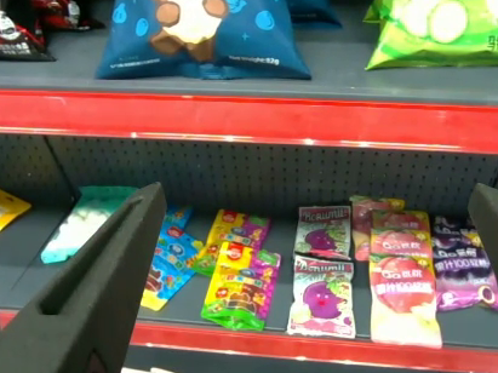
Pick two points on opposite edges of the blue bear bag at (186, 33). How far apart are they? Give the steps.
Physical size ≈ 17.2 cm
Opposite edges: (110, 33), (292, 33)
Size in the image = 292 - 110 = 182 px
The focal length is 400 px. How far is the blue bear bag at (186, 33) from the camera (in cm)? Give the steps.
Distance = focal length * physical size / size in the image = 400 * 17.2 / 182 = 37.8 cm
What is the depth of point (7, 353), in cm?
7.2
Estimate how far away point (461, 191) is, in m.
0.81
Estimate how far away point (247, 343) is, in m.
0.66
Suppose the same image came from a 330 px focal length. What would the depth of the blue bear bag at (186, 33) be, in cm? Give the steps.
Distance = focal length * physical size / size in the image = 330 * 17.2 / 182 = 31.2 cm
